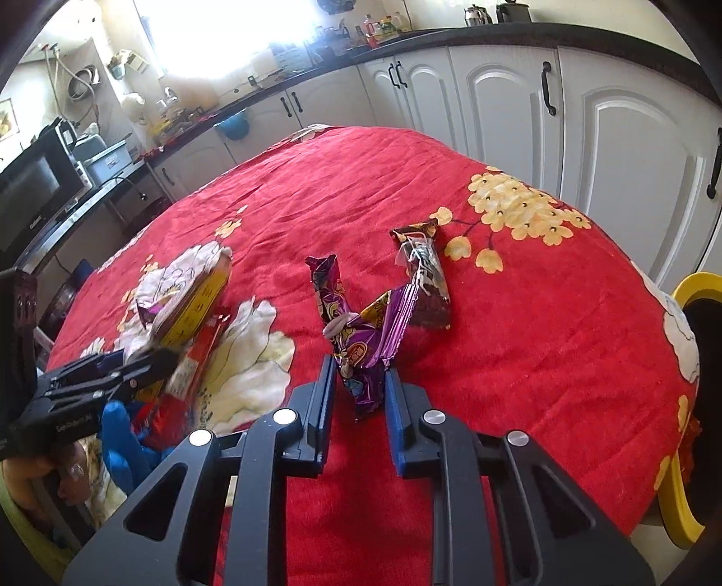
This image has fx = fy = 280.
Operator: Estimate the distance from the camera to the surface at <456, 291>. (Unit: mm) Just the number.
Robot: 140
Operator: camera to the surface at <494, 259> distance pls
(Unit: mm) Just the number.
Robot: 142
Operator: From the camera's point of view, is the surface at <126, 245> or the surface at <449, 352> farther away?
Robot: surface at <126, 245>
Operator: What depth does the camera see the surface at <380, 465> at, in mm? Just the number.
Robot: 95
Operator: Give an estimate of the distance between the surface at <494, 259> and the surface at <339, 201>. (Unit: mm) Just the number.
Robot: 145
